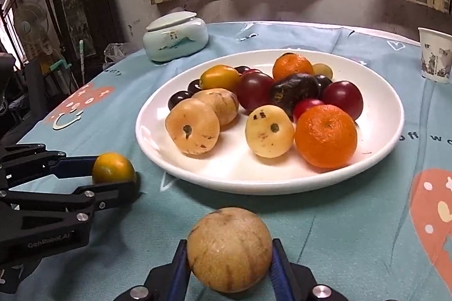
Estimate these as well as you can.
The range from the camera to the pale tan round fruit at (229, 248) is 4 in.
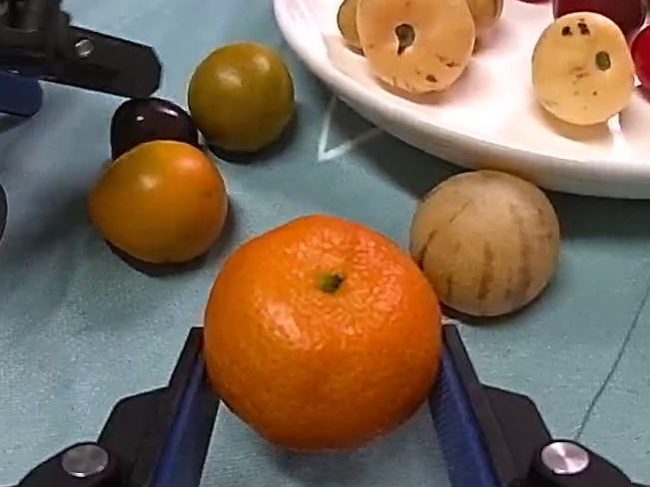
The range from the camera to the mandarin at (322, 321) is 4 in.
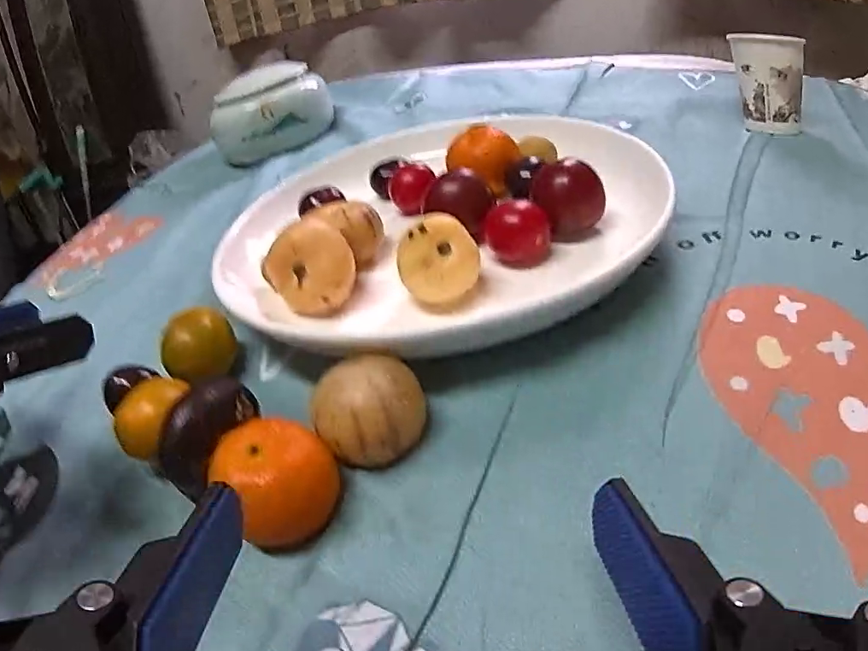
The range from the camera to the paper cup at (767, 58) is 12 in.
